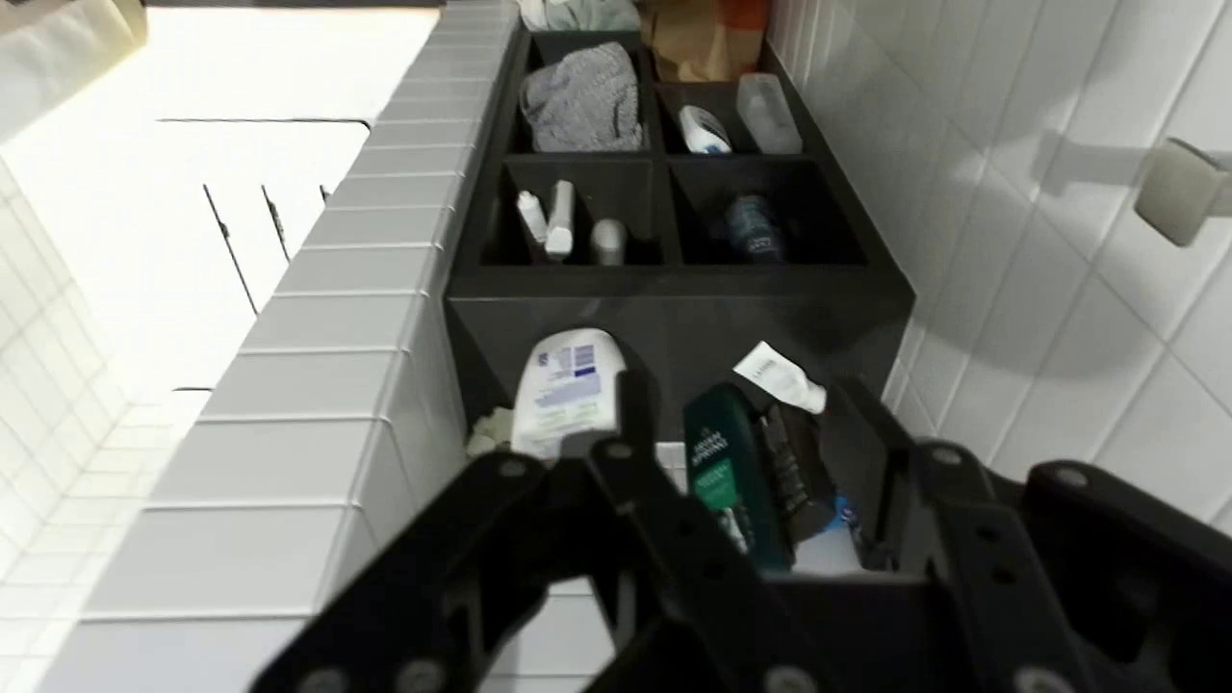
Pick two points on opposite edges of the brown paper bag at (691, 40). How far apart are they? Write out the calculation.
True size ≈ 19.3 cm
Edges: (644, 40), (761, 40)
Size in pixels = 761 - 644 = 117 px
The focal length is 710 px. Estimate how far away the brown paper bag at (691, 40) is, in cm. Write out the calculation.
Depth = focal length · true size / size in pixels = 710 · 19.3 / 117 = 117.1 cm
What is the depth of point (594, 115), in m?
1.030
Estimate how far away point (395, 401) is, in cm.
52.9
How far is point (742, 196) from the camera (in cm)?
91.4
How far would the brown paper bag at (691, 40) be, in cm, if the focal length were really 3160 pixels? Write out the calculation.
Depth = focal length · true size / size in pixels = 3160 · 19.3 / 117 = 521.3 cm
